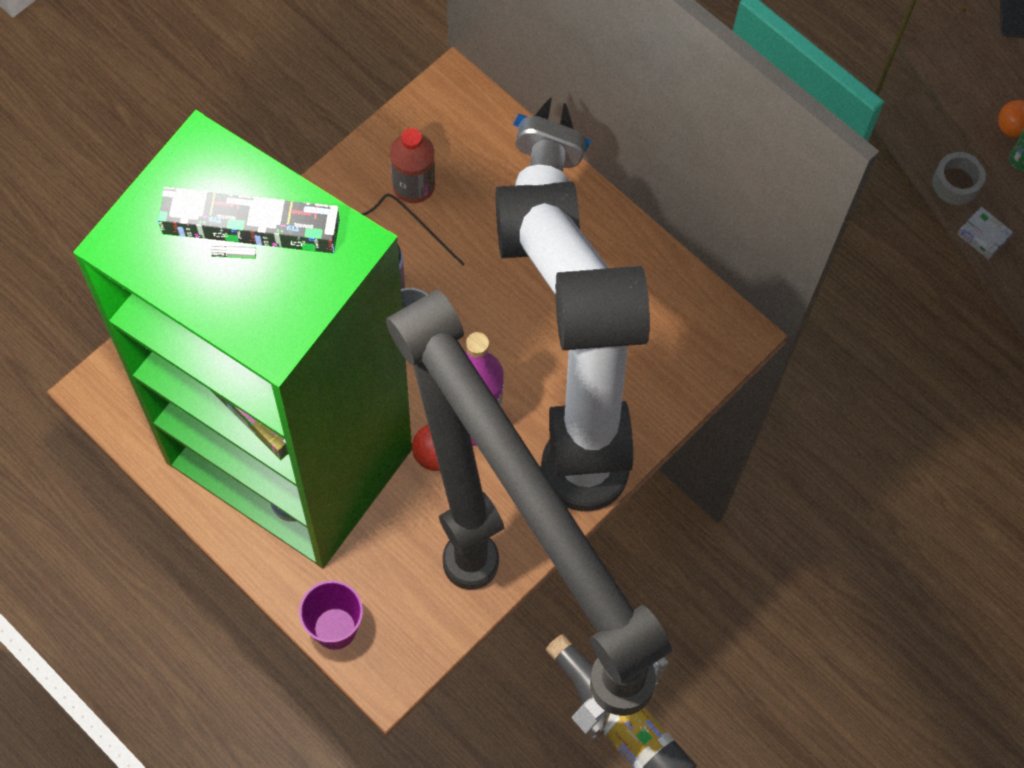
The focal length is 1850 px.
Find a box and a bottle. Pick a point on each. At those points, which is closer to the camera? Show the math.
Box: at (249, 220), depth ≈ 205.9 cm
Bottle: at (412, 166), depth ≈ 280.3 cm
Comparison: 205.9 < 280.3
Closer to the camera: box
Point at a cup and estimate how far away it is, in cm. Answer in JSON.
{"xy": [331, 614], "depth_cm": 264.7}
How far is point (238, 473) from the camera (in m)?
2.533
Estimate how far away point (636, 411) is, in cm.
278.1
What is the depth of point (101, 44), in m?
4.054
